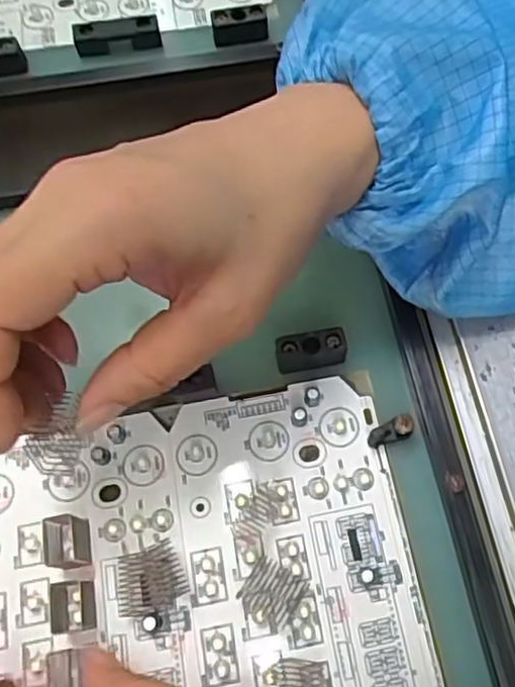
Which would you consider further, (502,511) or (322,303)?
(322,303)

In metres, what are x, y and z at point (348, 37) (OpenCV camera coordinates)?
(0.031, -0.104, 0.224)

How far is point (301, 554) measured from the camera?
0.883ft

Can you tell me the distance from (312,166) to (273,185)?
0.053 ft

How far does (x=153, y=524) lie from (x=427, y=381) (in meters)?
0.129

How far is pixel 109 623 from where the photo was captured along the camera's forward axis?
26.4cm

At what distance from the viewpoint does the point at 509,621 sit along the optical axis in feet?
0.826

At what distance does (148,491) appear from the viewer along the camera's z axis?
282 mm

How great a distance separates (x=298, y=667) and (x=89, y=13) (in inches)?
13.82

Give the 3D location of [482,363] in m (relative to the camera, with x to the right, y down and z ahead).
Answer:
(0.098, 0.009, 0.285)

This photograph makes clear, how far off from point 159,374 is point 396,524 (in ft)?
0.407

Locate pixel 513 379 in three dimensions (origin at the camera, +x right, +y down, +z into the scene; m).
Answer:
(0.110, 0.015, 0.282)

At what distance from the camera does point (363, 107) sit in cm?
22.3

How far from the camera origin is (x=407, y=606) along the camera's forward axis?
0.853ft

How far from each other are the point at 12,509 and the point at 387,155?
0.202 metres

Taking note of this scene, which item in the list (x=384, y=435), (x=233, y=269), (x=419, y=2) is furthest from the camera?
(x=384, y=435)

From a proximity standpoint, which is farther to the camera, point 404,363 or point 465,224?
point 404,363

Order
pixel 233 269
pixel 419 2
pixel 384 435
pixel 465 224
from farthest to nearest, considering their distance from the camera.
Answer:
pixel 384 435, pixel 465 224, pixel 419 2, pixel 233 269

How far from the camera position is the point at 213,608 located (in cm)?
26.4

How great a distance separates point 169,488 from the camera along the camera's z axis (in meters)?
0.282

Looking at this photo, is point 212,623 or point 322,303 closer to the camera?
point 212,623

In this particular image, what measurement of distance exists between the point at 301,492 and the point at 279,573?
3.3cm

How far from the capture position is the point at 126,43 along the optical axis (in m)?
0.366
